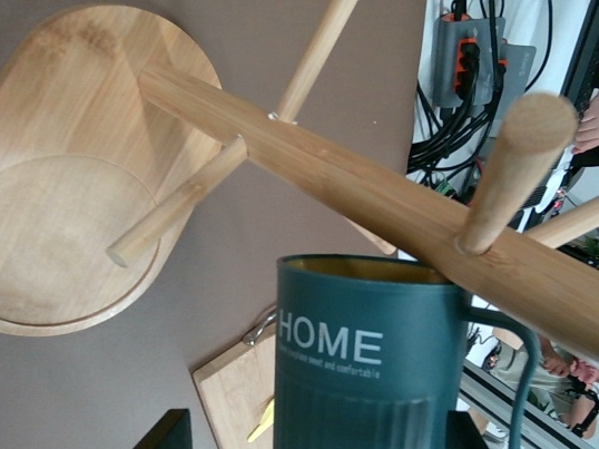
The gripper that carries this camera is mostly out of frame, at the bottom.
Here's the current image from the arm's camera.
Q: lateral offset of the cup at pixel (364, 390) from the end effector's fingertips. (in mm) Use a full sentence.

In the left-right direction, the cup at pixel (364, 390) is displaced from the claw by 17 millimetres to the right.

